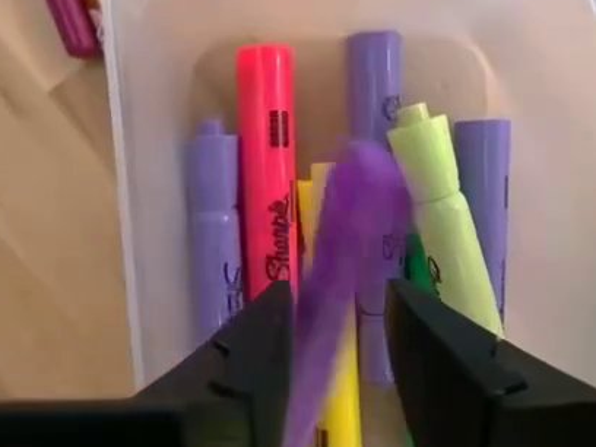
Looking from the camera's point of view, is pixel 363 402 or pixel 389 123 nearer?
pixel 389 123

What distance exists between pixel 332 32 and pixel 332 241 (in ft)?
0.241

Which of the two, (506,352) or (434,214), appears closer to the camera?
(506,352)

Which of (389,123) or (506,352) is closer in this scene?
(506,352)

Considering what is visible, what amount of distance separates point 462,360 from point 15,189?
0.154 meters

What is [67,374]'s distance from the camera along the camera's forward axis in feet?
0.555

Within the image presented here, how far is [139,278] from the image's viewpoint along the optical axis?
0.167m

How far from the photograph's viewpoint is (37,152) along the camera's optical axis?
0.521 feet

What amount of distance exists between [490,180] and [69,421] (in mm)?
148

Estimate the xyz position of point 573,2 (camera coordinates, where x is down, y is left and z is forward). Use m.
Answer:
(-0.080, -0.100, 0.169)

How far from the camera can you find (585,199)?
17.8 cm

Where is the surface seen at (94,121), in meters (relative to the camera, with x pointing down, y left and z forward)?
(-0.034, 0.069, 0.159)

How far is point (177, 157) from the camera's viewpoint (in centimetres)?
16.1

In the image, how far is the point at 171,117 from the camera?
0.160 meters

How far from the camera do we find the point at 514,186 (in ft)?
0.569

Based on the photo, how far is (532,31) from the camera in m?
0.168

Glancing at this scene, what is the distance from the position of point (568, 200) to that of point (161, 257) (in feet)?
0.498
